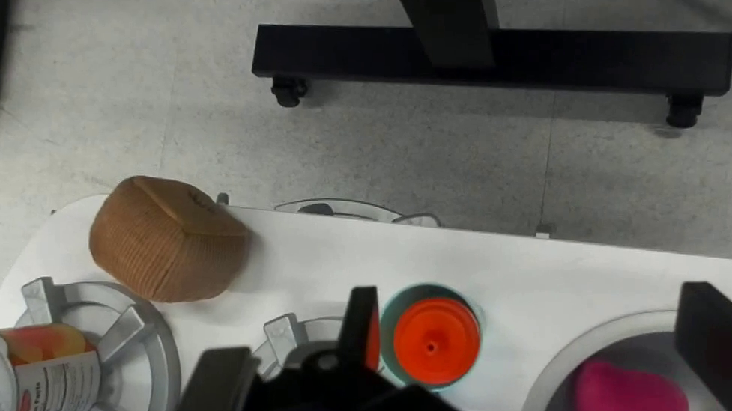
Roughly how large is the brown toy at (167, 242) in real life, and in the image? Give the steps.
Physical size ≈ 6.7 cm
Edge pixels: (133, 291), (203, 192)
Size in pixels = √((203 − 133)² + (291 − 192)²) = 121 px
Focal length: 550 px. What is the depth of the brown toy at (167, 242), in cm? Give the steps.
Depth = focal length × physical size ÷ size in pixels = 550 × 6.7 ÷ 121 = 30.5 cm
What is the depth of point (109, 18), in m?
0.942
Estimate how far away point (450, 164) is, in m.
0.800
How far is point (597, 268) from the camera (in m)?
0.302
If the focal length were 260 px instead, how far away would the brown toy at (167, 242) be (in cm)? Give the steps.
Depth = focal length × physical size ÷ size in pixels = 260 × 6.7 ÷ 121 = 14.4 cm
